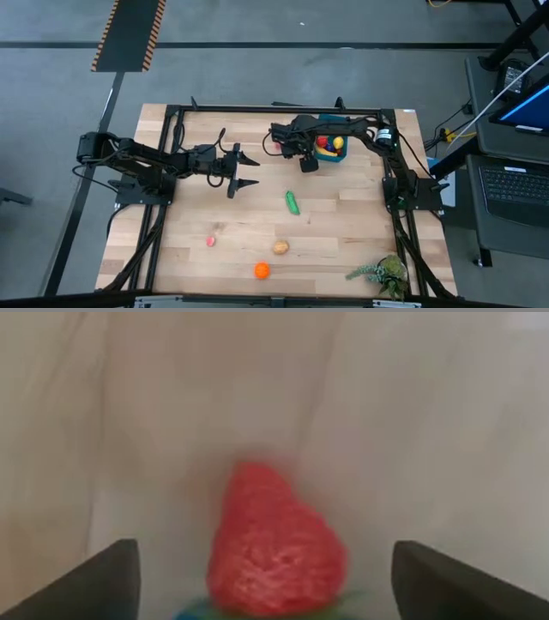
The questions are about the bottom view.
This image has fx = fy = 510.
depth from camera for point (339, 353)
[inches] 4.7
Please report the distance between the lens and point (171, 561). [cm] 14.0
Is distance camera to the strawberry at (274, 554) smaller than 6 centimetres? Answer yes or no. No
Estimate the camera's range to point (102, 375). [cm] 11.0
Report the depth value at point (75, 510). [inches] 4.9
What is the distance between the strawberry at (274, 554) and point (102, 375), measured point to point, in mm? 56
